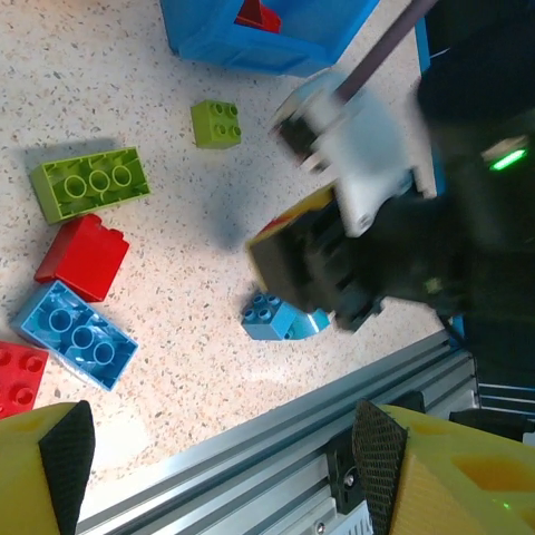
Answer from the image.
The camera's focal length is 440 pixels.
> The blue bin at pixel x=319, y=28 is fixed in place; which horizontal direction should the blue brick at pixel x=56, y=320 be shifted to reach it?
right
> To put the small green brick at pixel x=216, y=130 where the blue brick at pixel x=56, y=320 is, should it go right or left in the photo?
left
> Does the blue brick at pixel x=56, y=320 measure less than 20 mm in width? True or false?
false
> Does sliding the blue bin at pixel x=319, y=28 across to the blue brick at pixel x=56, y=320 bring it closer to the camera or take it farther from the camera?
closer
> Is the small green brick at pixel x=216, y=130 narrower than a width of 20 mm? True or false?
false
